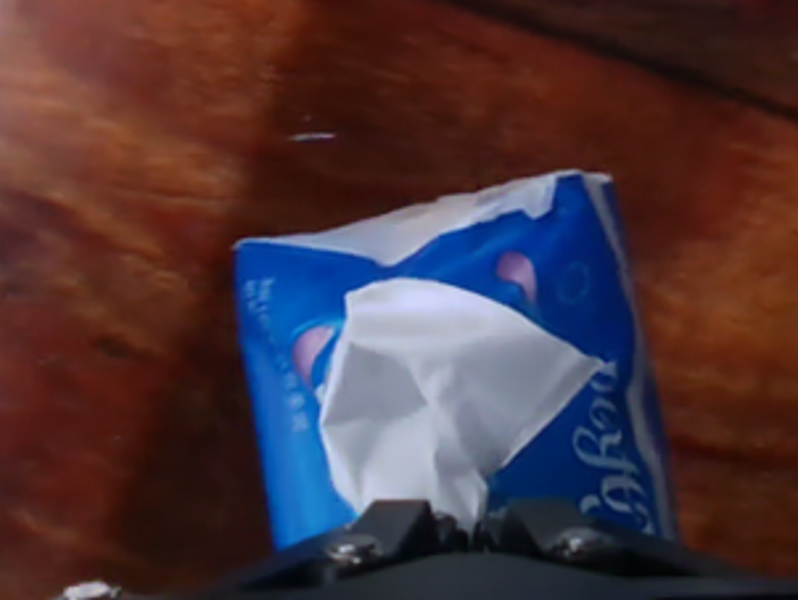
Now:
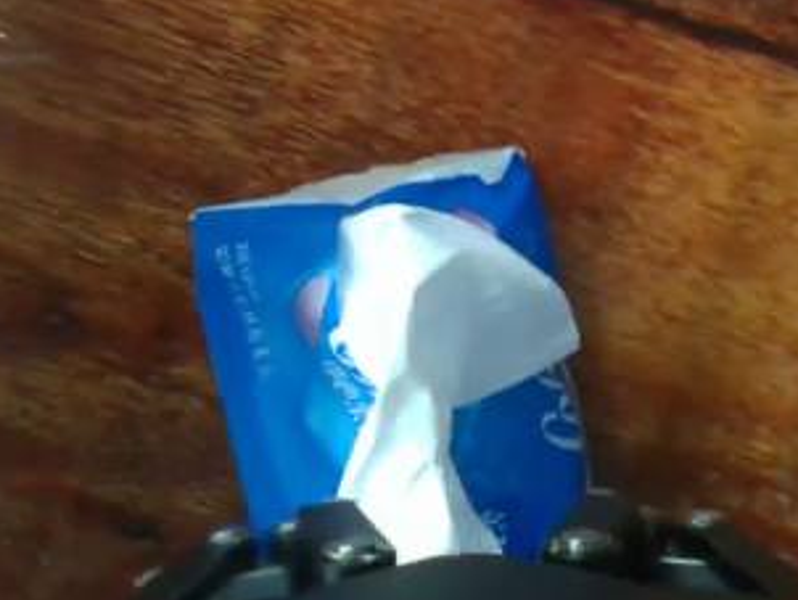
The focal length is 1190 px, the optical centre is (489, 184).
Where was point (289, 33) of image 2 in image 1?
[504, 115]
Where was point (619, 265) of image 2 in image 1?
[731, 273]
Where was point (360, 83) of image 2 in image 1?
[553, 148]
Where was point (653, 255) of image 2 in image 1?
[756, 266]
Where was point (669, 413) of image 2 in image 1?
[768, 371]
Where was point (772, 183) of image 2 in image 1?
out of view
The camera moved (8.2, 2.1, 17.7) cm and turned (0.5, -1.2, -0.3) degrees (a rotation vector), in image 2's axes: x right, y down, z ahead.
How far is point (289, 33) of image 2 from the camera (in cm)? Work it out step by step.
Match in image 1: (504, 115)
Lens distortion: small
With the camera's turn undone = (504, 115) rotated by (-0.5, 1.2, 0.3) degrees = (529, 126)
Parallax in x = 529 - 289 = 240 px
Pixels from centre = 529 - 489 = 40 px
Depth = (focal length * move right - pixels from centre * move ahead) / parallax = (1190 * 8.2 - 40 * 17.7) / 240 = (9758 - 708) / 240 = 9050 / 240 = 37.7 cm
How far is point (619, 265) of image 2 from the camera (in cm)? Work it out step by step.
Match in image 1: (731, 273)
Lens distortion: small
With the camera's turn undone = (731, 273) rotated by (-0.5, 1.2, 0.3) degrees = (757, 285)
Parallax in x = 757 - 619 = 138 px
Pixels from centre = 757 - 489 = 268 px
Depth = (focal length * move right - pixels from centre * move ahead) / parallax = (1190 * 8.2 - 268 * 17.7) / 138 = (9758 - 4743.6) / 138 = 5014.4 / 138 = 36.3 cm
